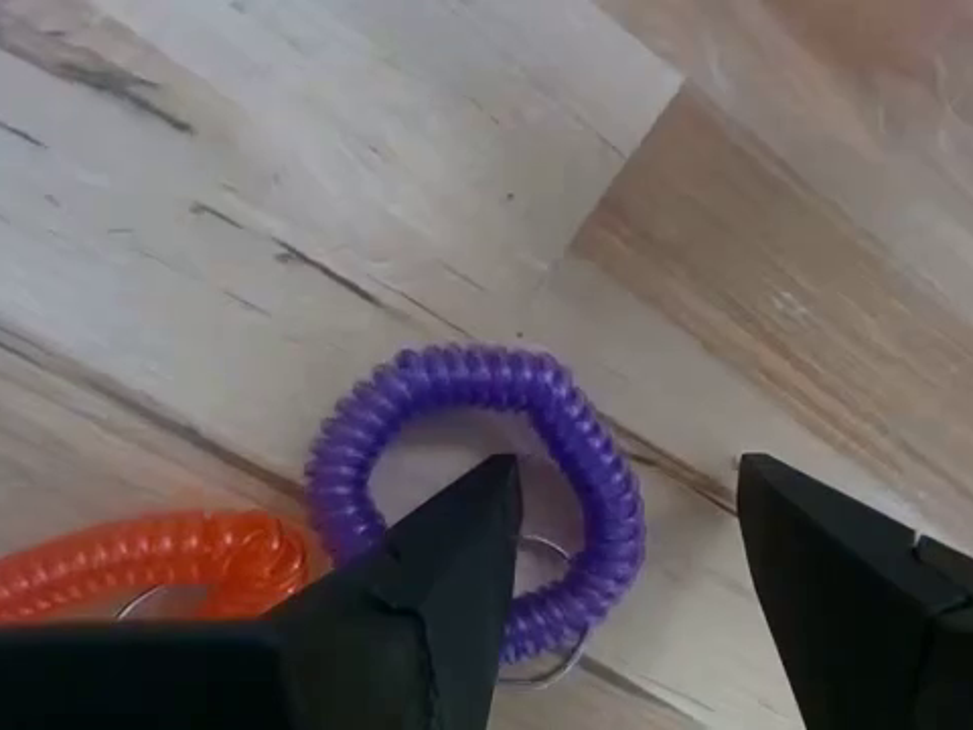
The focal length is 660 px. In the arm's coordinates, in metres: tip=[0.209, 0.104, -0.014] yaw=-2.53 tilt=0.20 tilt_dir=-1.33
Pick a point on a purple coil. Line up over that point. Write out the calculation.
Purple coil: pixel (511, 382)
Where the gripper would land: (640, 475)
Error right in the image ≈ -0.021 m
Error up in the image ≈ 0.017 m
Image right, in the arm's axes = (cos(yaw), sin(yaw)) = (cos(-2.53), sin(-2.53)) = (-0.819, -0.574)
Image up, in the arm's axes = (-sin(yaw), cos(yaw)) = (0.574, -0.819)
Move = error right × image right + error up × image up = -0.021 × (-0.819, -0.574) + 0.017 × (0.574, -0.819) = (0.027, -0.002) m
Goal = tip + move = (0.209, 0.104) + (0.027, -0.002) = (0.236, 0.102) m
Length of the move = √(0.027² + (-0.002)²) = 0.027 m
Lined up before the move (within 0.02 m)? 0.027 ≥ 0.02, so no
